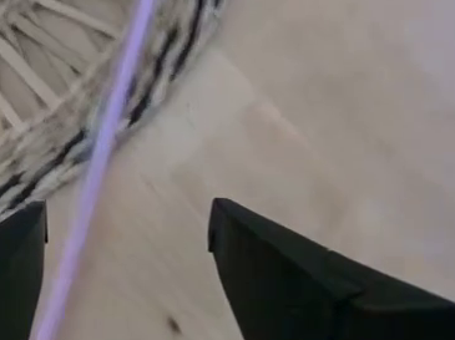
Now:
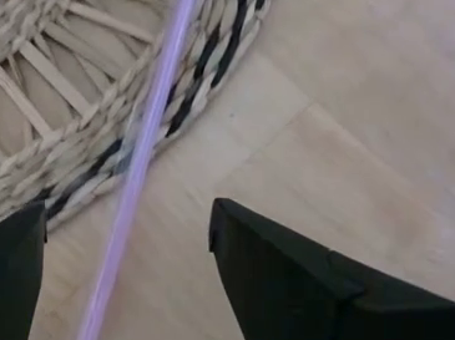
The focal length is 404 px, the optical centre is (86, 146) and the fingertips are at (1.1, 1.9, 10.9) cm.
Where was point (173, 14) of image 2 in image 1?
[136, 9]
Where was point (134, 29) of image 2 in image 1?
[98, 23]
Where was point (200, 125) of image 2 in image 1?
[158, 116]
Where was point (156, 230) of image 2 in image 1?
[117, 214]
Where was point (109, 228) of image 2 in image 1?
[73, 213]
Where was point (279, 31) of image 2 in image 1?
[234, 26]
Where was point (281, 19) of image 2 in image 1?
[235, 14]
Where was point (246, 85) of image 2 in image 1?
[201, 77]
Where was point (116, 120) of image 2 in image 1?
[81, 111]
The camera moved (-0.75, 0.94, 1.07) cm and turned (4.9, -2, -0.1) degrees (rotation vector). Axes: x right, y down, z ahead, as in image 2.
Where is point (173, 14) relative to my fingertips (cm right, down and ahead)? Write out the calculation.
In image 1: (136, 9)
Lens distortion: small
Without the rotation = (136, 9) rotated by (-4.9, 2, 0.1) degrees = (149, 46)
Shift in y = 46 − 14 = 32 px
Pixels from centre = 46 − 146 = -100 px
Depth = (focal length × move down − pixels from centre × move ahead) ÷ shift = (404 × 0.94 − (-100) × 1.07) ÷ 32 = (379.76 − (-107)) ÷ 32 = 486.76 ÷ 32 = 15.2 cm
Right of the camera = (x − centre x) × depth ÷ focal length = (173 − 86) × 15.2 ÷ 404 = 3.3 cm
Down from the camera = (y − centre y) × depth ÷ focal length = (14 − 146) × 15.2 ÷ 404 = -5.0 cm
Offset = (right, down, depth) − fingertips = (3.3, -5.0, 15.2) − (1.1, 1.9, 10.9) = (2.2, -6.9, 4.3) cm
Would closing now pinch that exact spot? no
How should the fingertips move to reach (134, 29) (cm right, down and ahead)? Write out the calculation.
In image 1: (98, 23)
Lens distortion: small
Without the rotation = (98, 23) rotated by (-4.9, 2, 0.1) degrees = (112, 60)
Shift in y = 60 − 29 = 31 px
Pixels from centre = 60 − 146 = -86 px
Depth = (focal length × move down − pixels from centre × move ahead) ÷ shift = (404 × 0.94 − (-86) × 1.07) ÷ 31 = (379.76 − (-92.02)) ÷ 31 = 471.78 ÷ 31 = 15.2 cm
Right of the camera = (x − centre x) × depth ÷ focal length = (134 − 86) × 15.2 ÷ 404 = 1.8 cm
Down from the camera = (y − centre y) × depth ÷ focal length = (29 − 146) × 15.2 ÷ 404 = -4.4 cm
Offset = (right, down, depth) − fingertips = (1.8, -4.4, 15.2) − (1.1, 1.9, 10.9) = (0.7, -6.3, 4.3) cm
Would closing now pinch that exact spot? no
